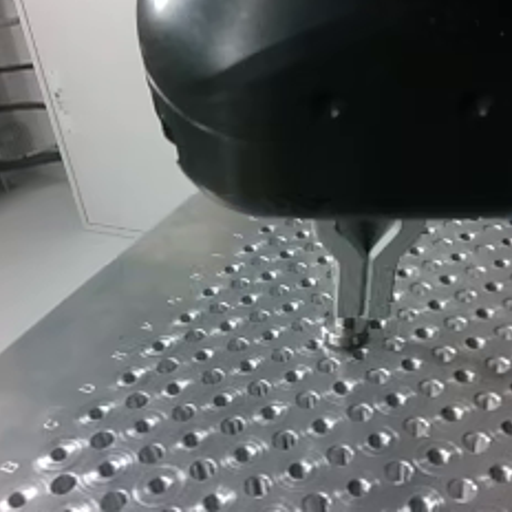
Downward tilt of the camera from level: 31 degrees
